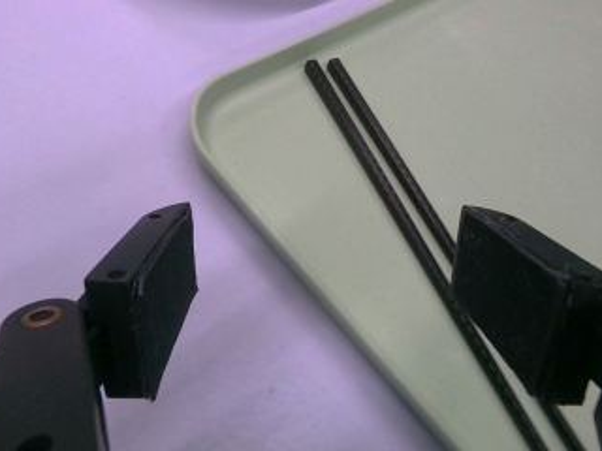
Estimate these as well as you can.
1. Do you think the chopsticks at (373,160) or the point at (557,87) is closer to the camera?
The chopsticks at (373,160).
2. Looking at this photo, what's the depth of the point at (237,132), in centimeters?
18.2 centimeters.
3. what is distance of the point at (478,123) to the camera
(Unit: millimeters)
224 millimeters.
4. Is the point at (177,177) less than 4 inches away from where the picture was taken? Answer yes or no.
No.
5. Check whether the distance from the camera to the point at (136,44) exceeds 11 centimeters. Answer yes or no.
Yes.
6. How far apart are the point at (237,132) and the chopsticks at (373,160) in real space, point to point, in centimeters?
6.3 centimeters.
